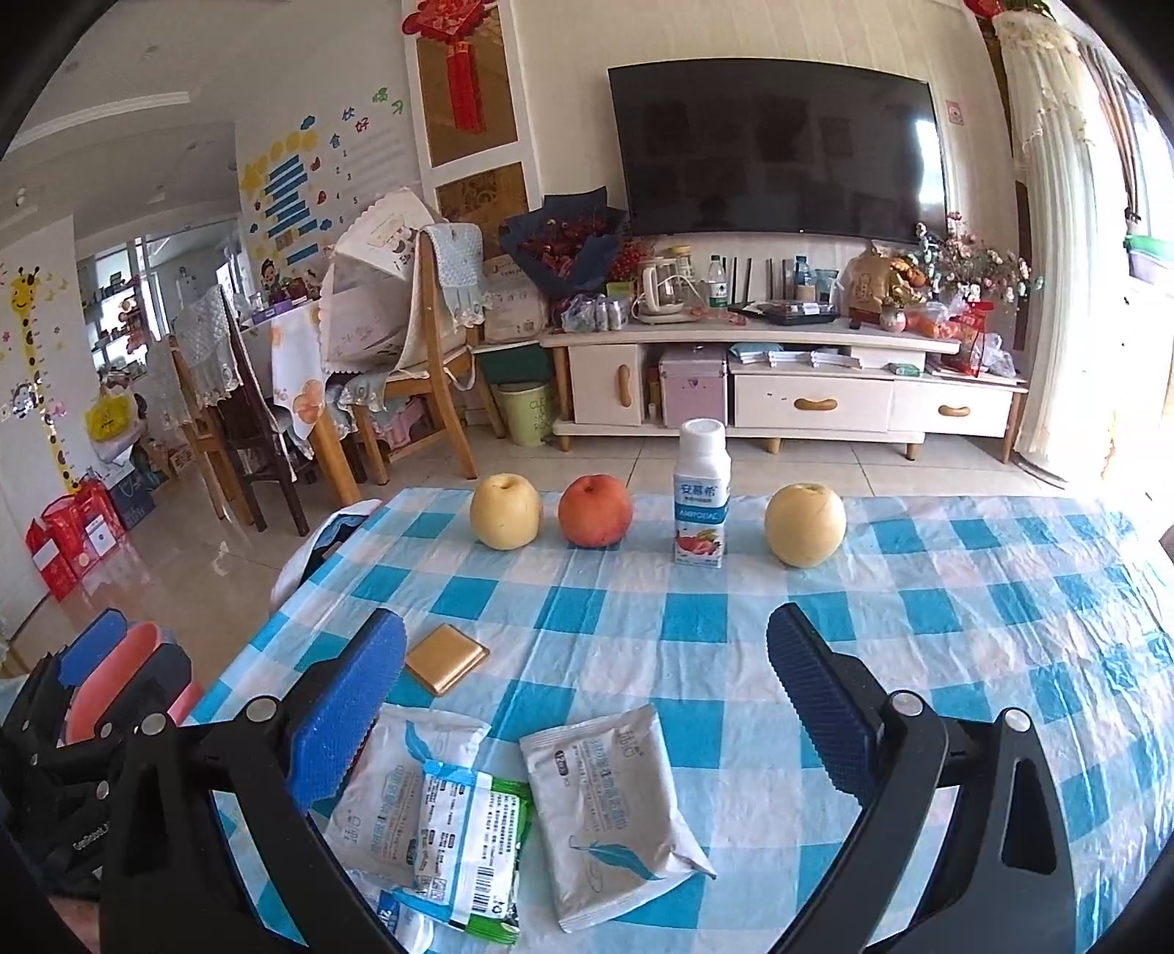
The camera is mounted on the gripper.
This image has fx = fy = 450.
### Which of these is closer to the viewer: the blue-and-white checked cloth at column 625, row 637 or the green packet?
green packet

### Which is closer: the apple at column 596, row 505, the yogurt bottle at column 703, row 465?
yogurt bottle

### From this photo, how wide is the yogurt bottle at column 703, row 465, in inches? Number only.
1.9

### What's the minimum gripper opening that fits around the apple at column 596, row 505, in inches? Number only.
3.0

